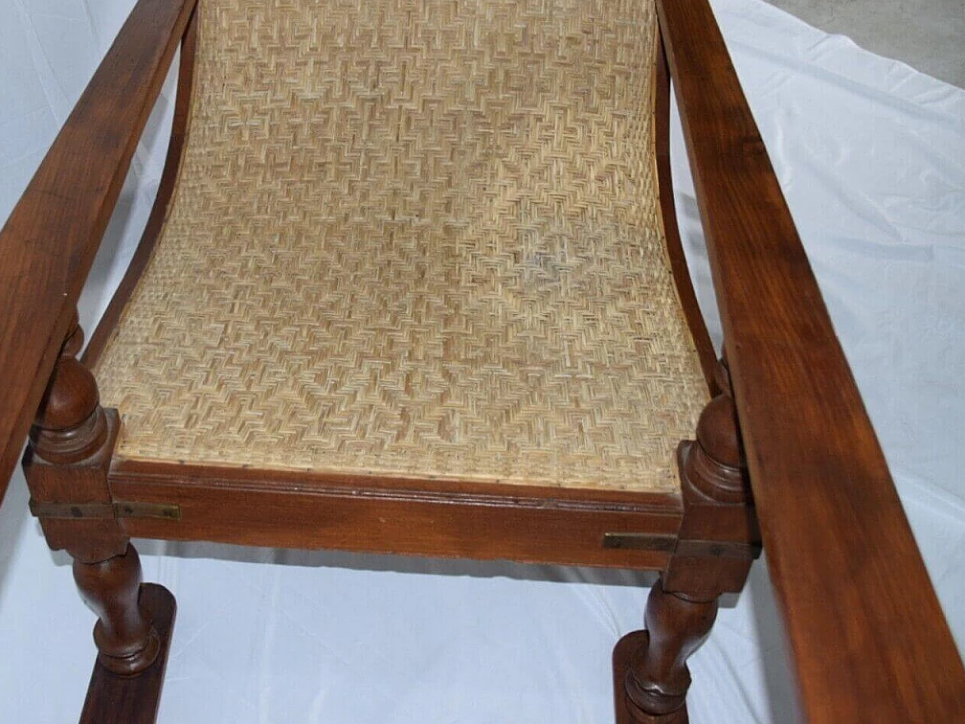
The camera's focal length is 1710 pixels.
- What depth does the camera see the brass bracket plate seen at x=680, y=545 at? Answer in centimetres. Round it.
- Seen from the camera, the brass bracket plate seen at x=680, y=545 lies at a depth of 141 centimetres.
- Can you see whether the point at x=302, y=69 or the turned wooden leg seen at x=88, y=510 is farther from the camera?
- Of the point at x=302, y=69 and the turned wooden leg seen at x=88, y=510, the more remote from the camera is the point at x=302, y=69.
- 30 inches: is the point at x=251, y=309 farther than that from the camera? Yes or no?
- Yes.
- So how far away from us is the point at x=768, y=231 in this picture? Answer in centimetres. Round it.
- The point at x=768, y=231 has a depth from the camera of 133 centimetres.
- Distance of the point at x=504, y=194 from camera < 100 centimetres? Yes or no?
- No.
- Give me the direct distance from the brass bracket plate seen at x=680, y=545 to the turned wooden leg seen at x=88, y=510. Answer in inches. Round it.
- In the real scene, the brass bracket plate seen at x=680, y=545 and the turned wooden leg seen at x=88, y=510 are separated by 19 inches, point to point.
